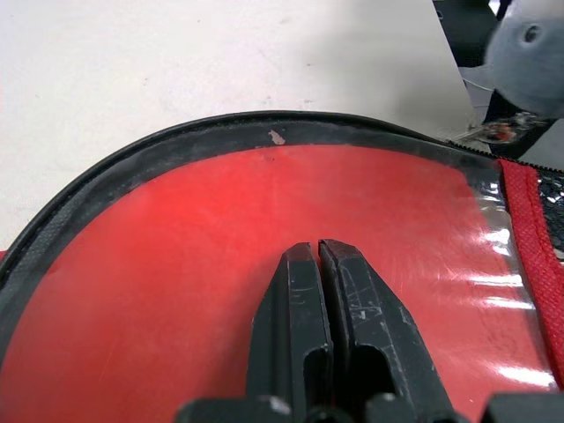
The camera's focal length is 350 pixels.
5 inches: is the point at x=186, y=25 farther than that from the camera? yes
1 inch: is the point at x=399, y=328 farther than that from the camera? yes
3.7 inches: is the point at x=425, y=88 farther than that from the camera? yes
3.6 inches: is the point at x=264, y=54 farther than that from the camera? yes
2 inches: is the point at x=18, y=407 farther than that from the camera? yes
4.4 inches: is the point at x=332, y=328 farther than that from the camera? no
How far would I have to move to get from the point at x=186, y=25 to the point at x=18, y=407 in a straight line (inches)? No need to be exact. 8 inches
